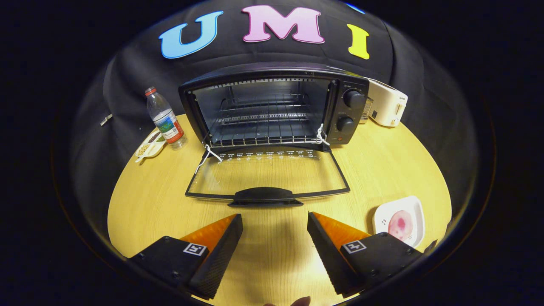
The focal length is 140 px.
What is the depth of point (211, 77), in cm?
16.3
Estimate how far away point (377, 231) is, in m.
0.160
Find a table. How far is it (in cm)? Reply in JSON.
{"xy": [382, 170], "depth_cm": 26.1}
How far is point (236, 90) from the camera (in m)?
0.367
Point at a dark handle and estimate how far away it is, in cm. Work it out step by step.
Location: (264, 196)
Opposite edges: (232, 197), (295, 197)
Apparent size = 295 − 232 = 63 px
Real size ≈ 9.4 cm
Distance = focal length × real size ÷ apparent size = 140 × 9.4 ÷ 63 = 20.9 cm
